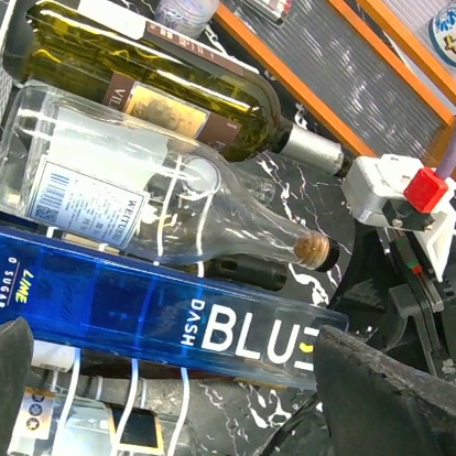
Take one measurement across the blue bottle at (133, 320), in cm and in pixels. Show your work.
Real span ~ 5.8 cm
Edge pixels: (127, 356), (145, 264)
Span in pixels = sqrt((145 - 127)**2 + (356 - 264)**2) = 94 px
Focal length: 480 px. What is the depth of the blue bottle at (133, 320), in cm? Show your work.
Distance from the camera = focal length * real span / span in pixels = 480 * 5.8 / 94 = 29.6 cm
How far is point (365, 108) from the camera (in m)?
0.65
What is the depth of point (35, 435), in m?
0.34
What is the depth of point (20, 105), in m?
0.28
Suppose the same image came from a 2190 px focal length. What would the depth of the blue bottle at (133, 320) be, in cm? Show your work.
Distance from the camera = focal length * real span / span in pixels = 2190 * 5.8 / 94 = 135.1 cm
